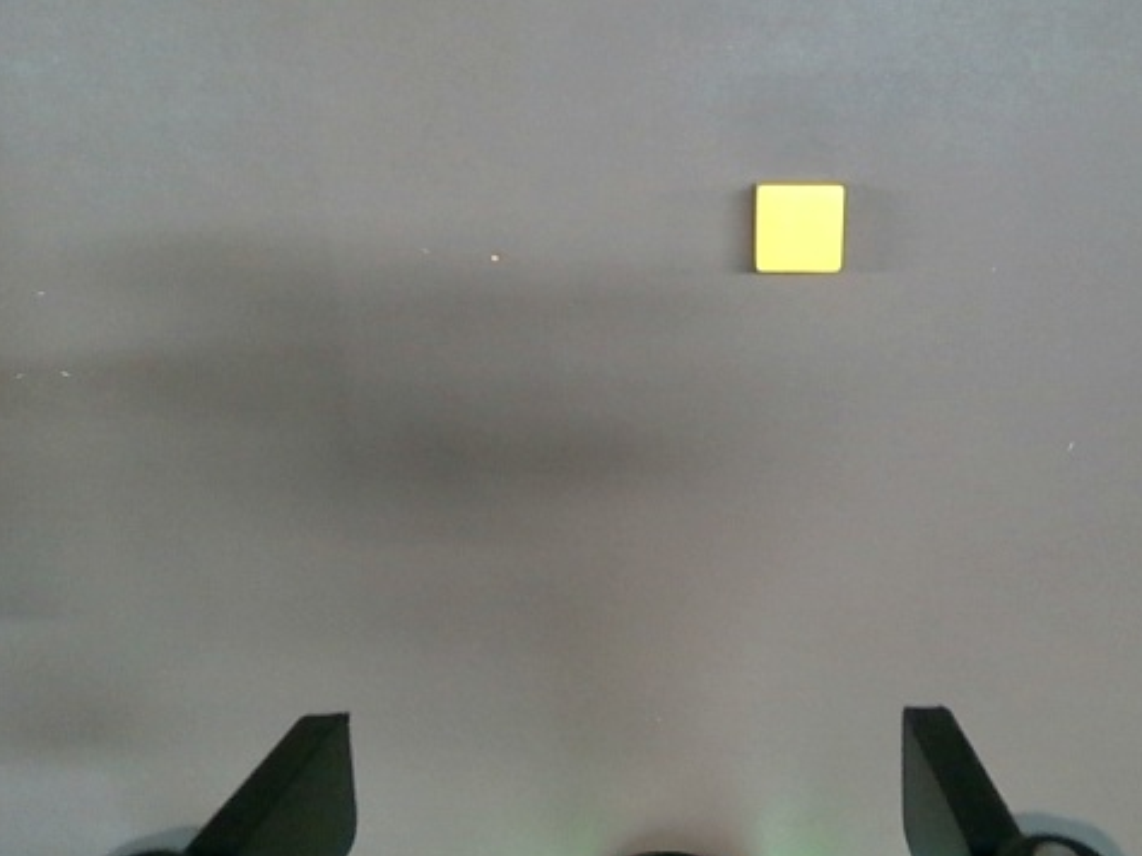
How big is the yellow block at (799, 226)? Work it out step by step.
Actual span ≈ 5.0 cm
Edges: (799, 184), (799, 271)
Apparent span = 271 − 184 = 87 px
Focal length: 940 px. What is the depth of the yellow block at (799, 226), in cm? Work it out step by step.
Distance = focal length × actual span ÷ apparent span = 940 × 5.0 ÷ 87 = 54.0 cm
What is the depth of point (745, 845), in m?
0.701
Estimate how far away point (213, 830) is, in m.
0.116
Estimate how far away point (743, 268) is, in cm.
58.8
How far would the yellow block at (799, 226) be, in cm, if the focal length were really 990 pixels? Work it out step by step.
Distance = focal length × actual span ÷ apparent span = 990 × 5.0 ÷ 87 = 56.9 cm
